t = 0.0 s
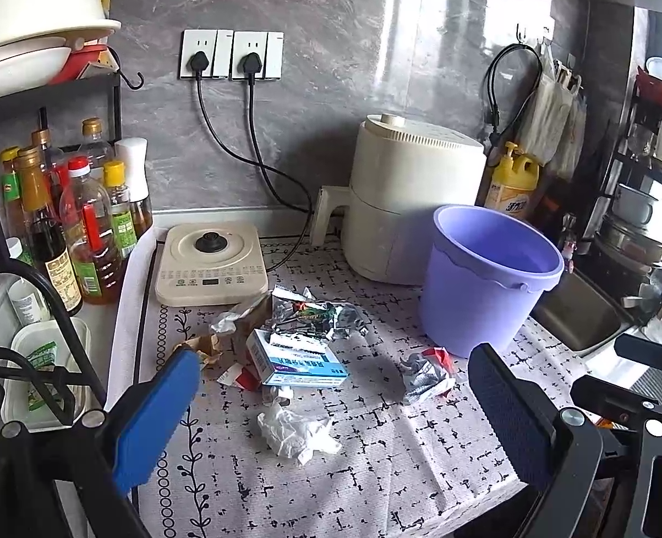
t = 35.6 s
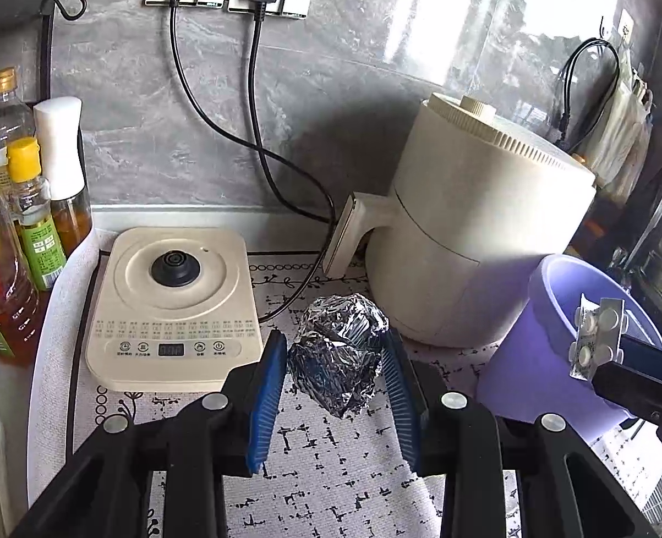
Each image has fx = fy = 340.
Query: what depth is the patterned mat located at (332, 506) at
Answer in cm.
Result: 22.6
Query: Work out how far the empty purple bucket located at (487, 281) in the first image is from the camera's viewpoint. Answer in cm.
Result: 35.2
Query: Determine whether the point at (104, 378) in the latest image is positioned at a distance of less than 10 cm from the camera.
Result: No.
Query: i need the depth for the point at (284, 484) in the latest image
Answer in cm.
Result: 23.4
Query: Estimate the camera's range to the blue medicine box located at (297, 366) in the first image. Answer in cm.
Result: 34.1
